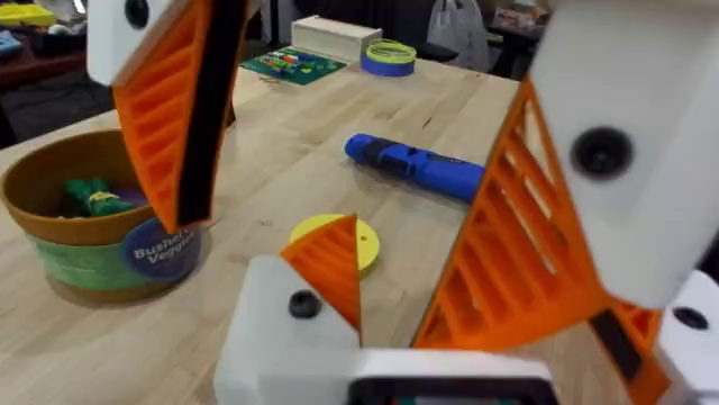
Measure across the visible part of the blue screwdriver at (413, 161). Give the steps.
Real size ≈ 4.1 cm
Edge pixels: (408, 179), (417, 148)
Size in the image = √((417 − 408)² + (179 − 148)²) = 32 px
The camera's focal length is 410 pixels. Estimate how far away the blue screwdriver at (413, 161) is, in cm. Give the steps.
Distance = focal length × real size / size in the image = 410 × 4.1 / 32 = 52.5 cm
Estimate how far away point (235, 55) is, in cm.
16.3
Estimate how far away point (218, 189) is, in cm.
48.1
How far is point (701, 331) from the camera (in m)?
0.13
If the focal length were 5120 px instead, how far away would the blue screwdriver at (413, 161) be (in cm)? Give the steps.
Distance = focal length × real size / size in the image = 5120 × 4.1 / 32 = 656.0 cm
